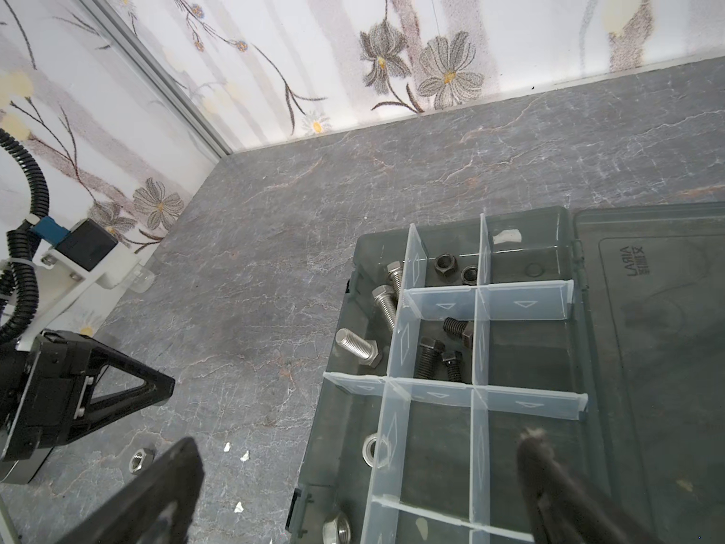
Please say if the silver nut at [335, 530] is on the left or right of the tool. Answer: Looks like left.
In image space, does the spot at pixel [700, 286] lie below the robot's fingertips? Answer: Nope.
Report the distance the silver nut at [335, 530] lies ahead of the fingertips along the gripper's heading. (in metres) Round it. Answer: About 0.07 metres, forward only.
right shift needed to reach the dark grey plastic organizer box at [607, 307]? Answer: Yep
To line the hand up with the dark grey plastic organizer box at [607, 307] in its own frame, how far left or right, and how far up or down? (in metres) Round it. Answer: Move the gripper 0.20 metres right and 0.04 metres down.
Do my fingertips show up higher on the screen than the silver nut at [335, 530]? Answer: Yep.
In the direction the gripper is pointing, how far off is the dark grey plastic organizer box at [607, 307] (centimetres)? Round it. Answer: About 15 centimetres, forward only.
